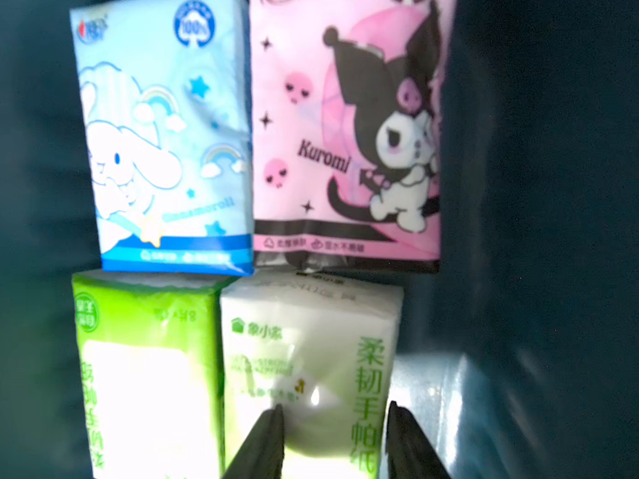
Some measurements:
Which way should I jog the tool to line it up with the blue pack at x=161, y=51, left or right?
left
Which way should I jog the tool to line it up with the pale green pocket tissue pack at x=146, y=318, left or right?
left
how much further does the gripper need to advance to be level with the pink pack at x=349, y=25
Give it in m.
0.025 m
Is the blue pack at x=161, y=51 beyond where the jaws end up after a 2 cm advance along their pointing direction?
yes
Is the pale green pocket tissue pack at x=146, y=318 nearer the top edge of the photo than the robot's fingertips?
yes
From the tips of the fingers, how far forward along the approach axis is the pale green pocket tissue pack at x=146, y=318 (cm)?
1.2 cm
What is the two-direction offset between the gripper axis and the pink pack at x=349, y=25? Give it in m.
0.004 m to the right, 0.098 m up
